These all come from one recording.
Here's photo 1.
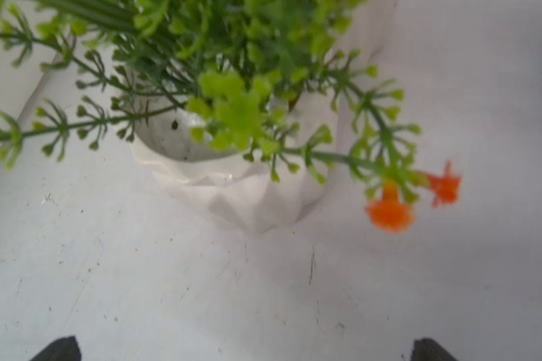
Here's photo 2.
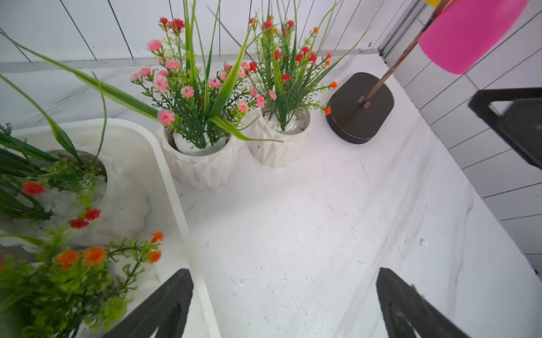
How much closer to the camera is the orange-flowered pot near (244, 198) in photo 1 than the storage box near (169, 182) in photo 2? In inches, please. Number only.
2.5
